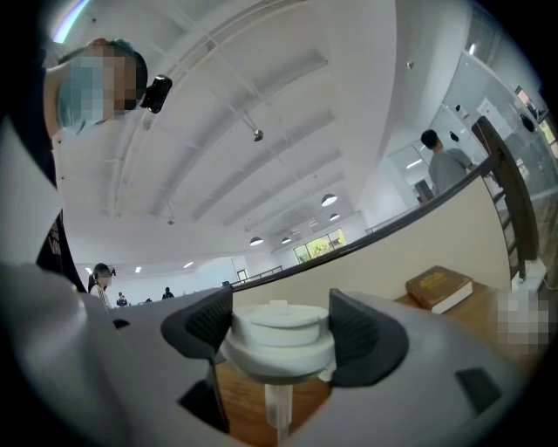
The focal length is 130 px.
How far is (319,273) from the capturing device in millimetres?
549

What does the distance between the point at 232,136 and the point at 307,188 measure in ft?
10.544

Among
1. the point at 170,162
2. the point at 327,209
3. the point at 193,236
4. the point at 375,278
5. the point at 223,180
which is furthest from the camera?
the point at 327,209

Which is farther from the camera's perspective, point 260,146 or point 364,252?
point 260,146

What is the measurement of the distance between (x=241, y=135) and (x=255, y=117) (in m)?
0.483

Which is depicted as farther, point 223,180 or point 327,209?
point 327,209

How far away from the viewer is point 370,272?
17.92 inches

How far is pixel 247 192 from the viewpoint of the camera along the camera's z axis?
4.074 m

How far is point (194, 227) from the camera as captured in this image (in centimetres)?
450.1

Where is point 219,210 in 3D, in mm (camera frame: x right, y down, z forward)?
(-2160, -464, 4327)

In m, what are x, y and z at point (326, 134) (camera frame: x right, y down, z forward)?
(1.196, -2.354, 2.980)

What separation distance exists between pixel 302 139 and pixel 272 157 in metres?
0.900

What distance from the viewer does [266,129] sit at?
2538mm

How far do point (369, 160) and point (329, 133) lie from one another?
129.2 cm

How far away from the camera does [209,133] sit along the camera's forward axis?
81.79 inches

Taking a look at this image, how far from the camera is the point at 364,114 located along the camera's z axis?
5.203 feet

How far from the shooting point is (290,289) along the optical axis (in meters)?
0.595

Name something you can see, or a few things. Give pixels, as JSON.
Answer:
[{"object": "lid", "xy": [282, 336]}]
